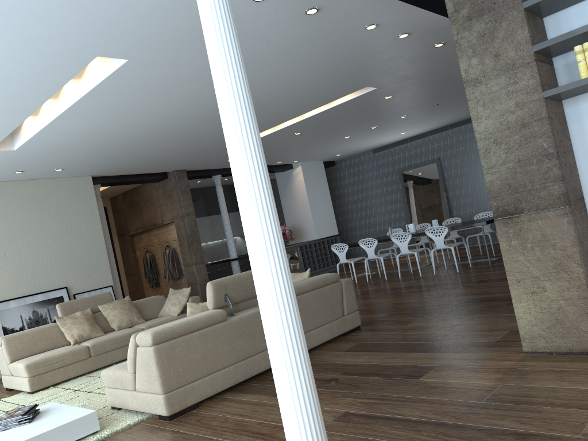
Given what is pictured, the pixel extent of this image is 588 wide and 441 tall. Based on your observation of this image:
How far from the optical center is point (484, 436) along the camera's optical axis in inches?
101

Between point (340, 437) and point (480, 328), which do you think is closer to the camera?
point (340, 437)

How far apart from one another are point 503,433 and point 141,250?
10.5 m

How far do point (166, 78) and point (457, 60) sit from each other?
12.7 ft

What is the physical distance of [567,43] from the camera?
3.38 meters

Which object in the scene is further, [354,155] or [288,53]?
[354,155]

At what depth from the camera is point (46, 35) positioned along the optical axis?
12.2 feet

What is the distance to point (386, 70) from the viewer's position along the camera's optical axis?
6.52m

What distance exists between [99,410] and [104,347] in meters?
2.13

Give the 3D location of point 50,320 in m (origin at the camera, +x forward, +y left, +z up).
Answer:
(8.17, 3.91, -1.61)

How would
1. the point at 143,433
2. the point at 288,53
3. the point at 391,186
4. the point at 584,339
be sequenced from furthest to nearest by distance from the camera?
1. the point at 391,186
2. the point at 288,53
3. the point at 143,433
4. the point at 584,339

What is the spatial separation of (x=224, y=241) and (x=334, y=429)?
1210cm

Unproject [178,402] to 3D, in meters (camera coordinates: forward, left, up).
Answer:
(3.94, 0.90, -1.41)

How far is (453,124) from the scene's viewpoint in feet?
40.2

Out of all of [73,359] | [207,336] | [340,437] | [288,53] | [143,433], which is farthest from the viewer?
[73,359]

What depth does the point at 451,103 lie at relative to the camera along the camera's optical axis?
969cm

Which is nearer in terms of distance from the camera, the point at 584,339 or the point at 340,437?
the point at 340,437

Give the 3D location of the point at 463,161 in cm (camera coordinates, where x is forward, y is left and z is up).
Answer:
(1220, -405, 142)

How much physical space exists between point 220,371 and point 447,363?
1838mm

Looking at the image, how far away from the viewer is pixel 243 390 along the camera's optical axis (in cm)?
432

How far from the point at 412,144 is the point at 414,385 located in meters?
10.2

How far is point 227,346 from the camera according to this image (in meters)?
4.36

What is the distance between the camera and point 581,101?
360 centimetres
